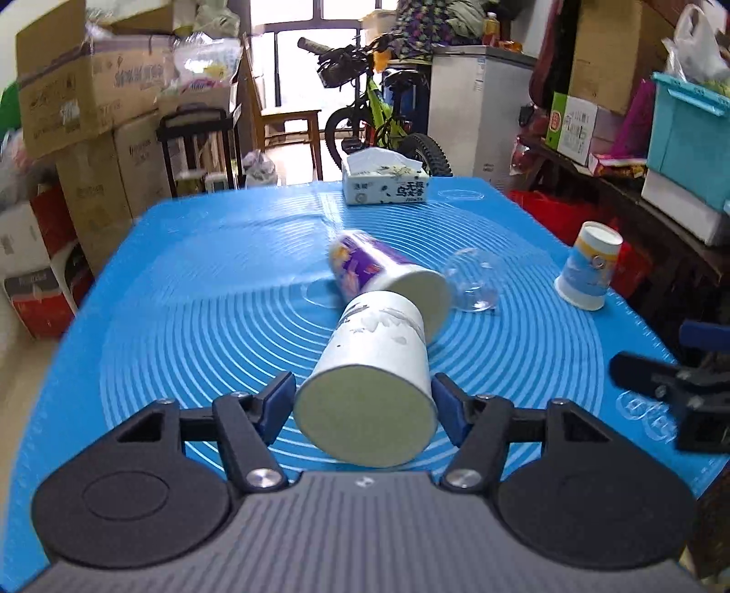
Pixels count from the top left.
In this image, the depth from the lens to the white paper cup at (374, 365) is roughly twelve centimetres.
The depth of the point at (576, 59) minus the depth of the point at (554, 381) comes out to fifty-three centimetres.
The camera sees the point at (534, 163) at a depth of one hundred fourteen centimetres.
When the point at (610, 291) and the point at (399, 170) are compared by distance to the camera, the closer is the point at (610, 291).
